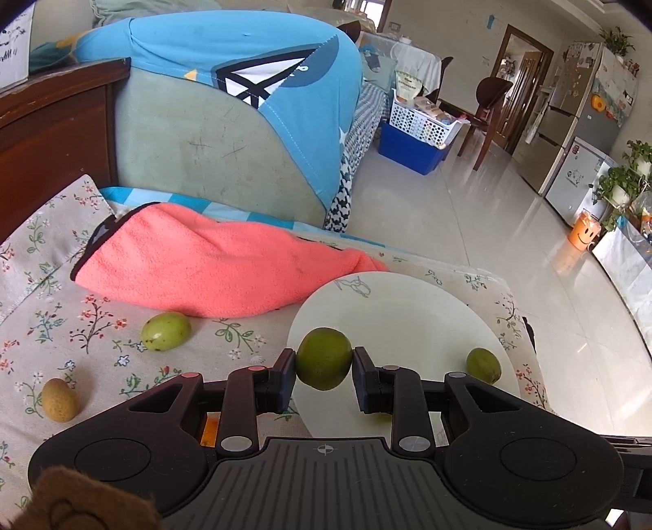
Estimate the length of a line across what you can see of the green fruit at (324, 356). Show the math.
Real span ≈ 2.9 cm
Edges: (311, 386), (337, 330)
Span in pixels = √((337 − 311)² + (386 − 330)²) = 62 px
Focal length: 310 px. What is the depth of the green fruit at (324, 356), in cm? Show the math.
Depth = focal length × real span ÷ span in pixels = 310 × 2.9 ÷ 62 = 14.5 cm
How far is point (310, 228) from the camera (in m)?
0.36
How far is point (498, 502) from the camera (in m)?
0.04
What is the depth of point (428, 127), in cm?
140.8
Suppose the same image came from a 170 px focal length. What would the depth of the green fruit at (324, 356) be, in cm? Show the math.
Depth = focal length × real span ÷ span in pixels = 170 × 2.9 ÷ 62 = 8.0 cm
